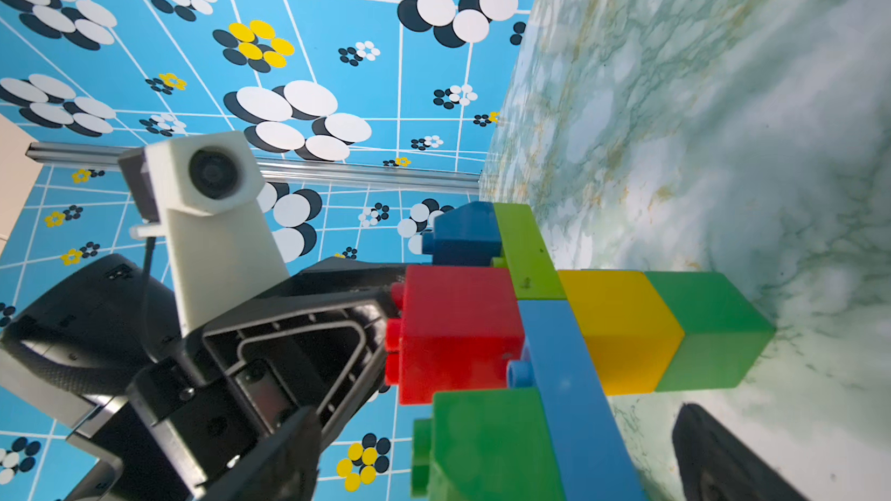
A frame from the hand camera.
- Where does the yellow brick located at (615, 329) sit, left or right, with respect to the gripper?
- Right
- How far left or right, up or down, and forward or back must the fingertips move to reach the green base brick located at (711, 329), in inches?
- Right: 3.0 inches, then up: 0.0 inches, then forward: 1.3 inches
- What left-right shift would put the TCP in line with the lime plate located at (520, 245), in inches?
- Right: 0.5 inches
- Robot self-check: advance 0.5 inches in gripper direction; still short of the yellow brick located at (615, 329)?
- Yes
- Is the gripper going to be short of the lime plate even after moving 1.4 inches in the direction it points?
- Yes
